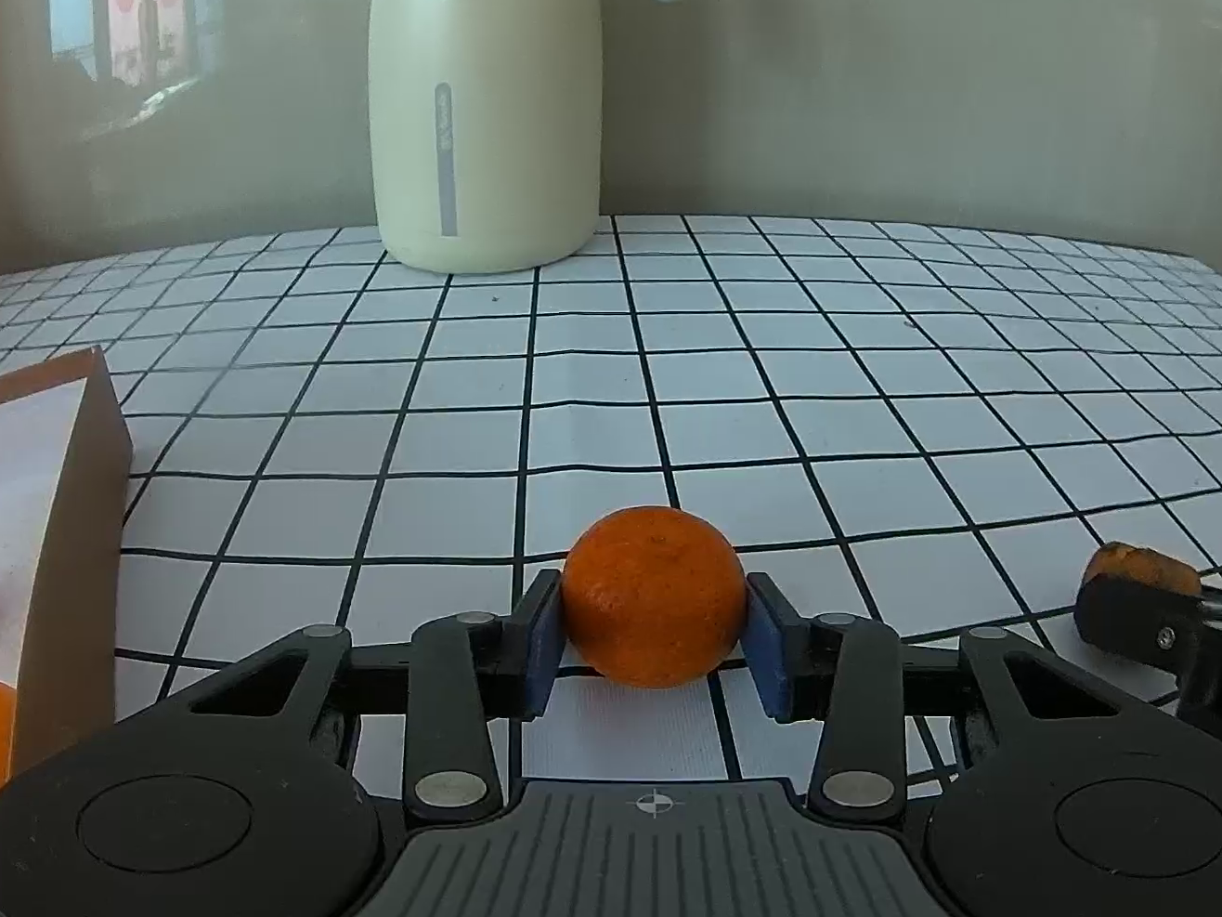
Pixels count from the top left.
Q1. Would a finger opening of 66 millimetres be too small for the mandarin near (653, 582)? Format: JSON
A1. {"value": false}

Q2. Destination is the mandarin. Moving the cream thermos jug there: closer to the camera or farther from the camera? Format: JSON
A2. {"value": "closer"}

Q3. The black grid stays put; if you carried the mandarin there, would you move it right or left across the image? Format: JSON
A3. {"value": "right"}

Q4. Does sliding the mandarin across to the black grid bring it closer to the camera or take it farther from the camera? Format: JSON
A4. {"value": "farther"}

